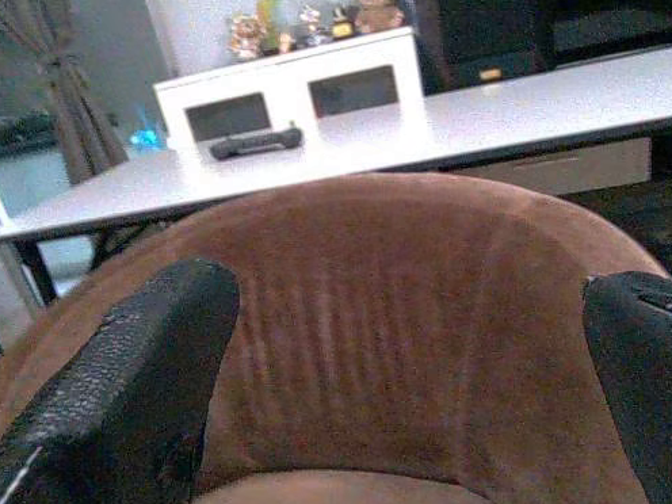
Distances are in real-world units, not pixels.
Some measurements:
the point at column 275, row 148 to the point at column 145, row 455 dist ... 44.3 in
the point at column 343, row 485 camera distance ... 28.5 in
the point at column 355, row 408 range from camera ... 28.1 in
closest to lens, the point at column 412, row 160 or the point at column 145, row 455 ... The point at column 145, row 455
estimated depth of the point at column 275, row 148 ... 45.8 in
